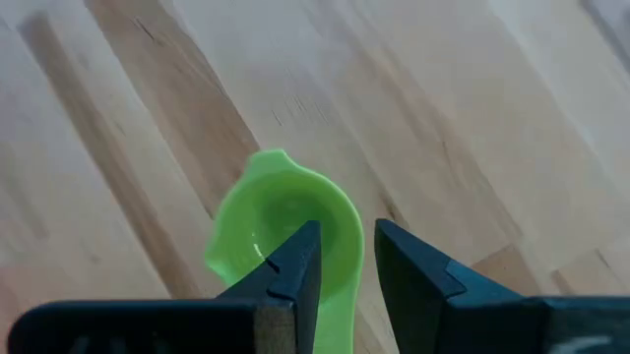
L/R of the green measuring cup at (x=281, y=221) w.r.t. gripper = Left
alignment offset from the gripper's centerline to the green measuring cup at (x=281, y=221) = 3 centimetres to the left and 2 centimetres down
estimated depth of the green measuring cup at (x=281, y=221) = 16 centimetres
